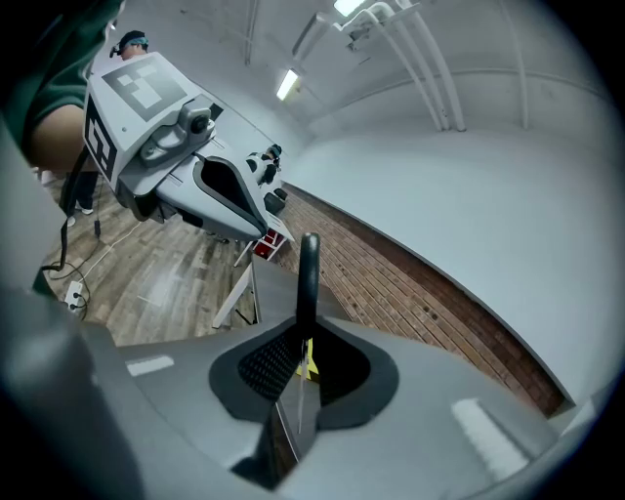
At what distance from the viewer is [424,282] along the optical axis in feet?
2.735

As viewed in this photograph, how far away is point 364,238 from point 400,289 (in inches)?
22.92

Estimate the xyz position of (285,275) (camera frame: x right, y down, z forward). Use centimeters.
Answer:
(-16.5, 20.0, 97.5)

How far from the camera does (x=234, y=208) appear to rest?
122 millimetres

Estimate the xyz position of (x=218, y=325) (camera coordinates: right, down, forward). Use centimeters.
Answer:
(-74.6, 64.8, 100.8)

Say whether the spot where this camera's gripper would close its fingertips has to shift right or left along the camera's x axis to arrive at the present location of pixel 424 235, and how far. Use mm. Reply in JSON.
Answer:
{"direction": "right", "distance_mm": 768}

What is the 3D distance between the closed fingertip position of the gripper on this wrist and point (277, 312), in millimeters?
589

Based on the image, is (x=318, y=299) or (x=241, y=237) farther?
(x=318, y=299)

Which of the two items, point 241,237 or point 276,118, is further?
point 276,118

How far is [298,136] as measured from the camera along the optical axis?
147.87 inches

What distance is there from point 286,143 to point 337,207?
11.136 ft

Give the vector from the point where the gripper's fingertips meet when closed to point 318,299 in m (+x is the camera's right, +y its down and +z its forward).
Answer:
(0.068, 0.326, 0.910)

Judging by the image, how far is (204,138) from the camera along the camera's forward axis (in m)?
0.099

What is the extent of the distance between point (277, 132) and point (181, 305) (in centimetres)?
451.7

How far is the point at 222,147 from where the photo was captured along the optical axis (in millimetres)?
120

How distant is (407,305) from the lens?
850mm

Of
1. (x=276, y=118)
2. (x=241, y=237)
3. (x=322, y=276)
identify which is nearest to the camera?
(x=241, y=237)

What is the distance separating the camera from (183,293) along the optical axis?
1026 millimetres

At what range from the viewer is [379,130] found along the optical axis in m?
1.758

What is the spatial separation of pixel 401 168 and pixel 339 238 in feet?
3.175

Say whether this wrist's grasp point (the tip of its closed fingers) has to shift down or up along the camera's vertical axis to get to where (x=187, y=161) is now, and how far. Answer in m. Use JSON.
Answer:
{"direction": "up", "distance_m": 0.124}

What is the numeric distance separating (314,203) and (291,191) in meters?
1.323

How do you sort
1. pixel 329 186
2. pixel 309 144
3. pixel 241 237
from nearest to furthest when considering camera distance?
pixel 241 237 < pixel 329 186 < pixel 309 144

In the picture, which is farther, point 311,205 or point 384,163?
point 311,205

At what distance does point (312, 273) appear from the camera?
0.328 ft

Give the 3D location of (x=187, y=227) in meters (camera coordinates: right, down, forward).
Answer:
(-1.719, -0.267, 1.734)

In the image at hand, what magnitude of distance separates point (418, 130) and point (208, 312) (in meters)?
2.857
